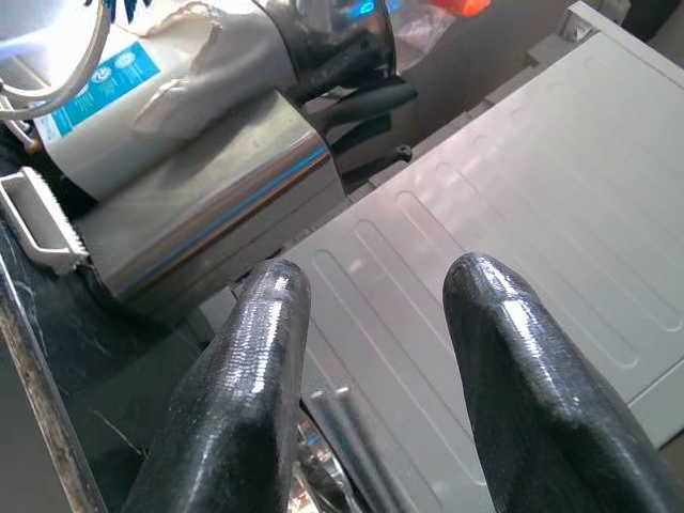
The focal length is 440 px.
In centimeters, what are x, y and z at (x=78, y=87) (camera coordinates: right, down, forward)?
(-18.3, -11.6, 29.1)

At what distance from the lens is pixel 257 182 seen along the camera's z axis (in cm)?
37.0

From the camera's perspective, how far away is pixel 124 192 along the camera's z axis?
1.232 feet

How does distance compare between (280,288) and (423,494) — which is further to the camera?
(423,494)

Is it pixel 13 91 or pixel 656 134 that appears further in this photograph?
pixel 656 134

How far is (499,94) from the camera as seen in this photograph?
738mm

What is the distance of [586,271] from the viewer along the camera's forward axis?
0.607 meters

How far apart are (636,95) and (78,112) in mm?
804

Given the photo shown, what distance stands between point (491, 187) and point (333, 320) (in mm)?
325

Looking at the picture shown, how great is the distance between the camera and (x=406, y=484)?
55.6 cm

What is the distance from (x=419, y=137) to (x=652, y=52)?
43.1cm

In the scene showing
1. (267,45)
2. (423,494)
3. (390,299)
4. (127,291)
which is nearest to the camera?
(127,291)

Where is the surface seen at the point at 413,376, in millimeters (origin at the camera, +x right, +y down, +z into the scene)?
(98, 172, 600)

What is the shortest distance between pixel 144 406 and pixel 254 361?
27.9cm

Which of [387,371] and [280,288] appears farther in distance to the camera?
[387,371]

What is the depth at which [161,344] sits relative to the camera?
38.7cm

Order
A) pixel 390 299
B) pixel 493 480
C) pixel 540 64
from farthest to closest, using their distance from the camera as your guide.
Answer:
pixel 540 64, pixel 390 299, pixel 493 480

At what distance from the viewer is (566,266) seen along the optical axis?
0.613 m

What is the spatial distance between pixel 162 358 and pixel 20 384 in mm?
144

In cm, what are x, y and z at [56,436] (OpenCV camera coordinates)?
(-14.9, 9.4, 21.8)

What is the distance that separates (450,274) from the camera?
97mm

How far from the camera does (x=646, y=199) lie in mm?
633

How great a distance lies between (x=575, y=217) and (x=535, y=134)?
0.158 metres
